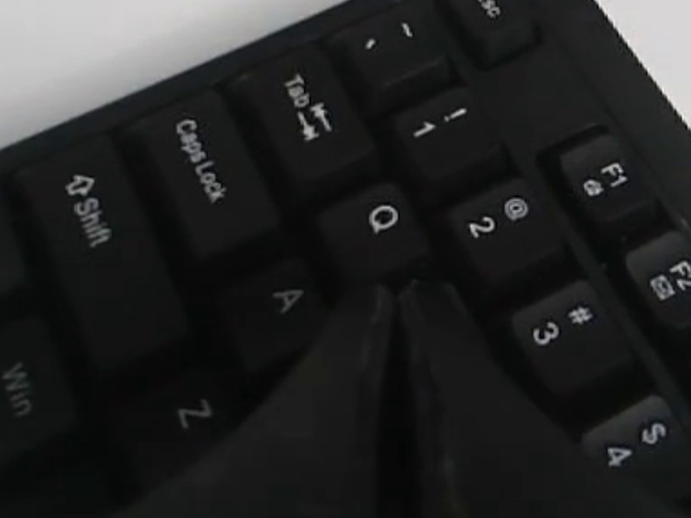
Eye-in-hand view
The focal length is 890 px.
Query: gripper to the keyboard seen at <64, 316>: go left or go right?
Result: Left.
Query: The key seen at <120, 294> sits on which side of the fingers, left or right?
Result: Left.
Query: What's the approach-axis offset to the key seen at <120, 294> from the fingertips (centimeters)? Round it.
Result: Approximately 2 cm.
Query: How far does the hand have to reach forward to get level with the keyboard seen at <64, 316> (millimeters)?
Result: Approximately 18 mm.
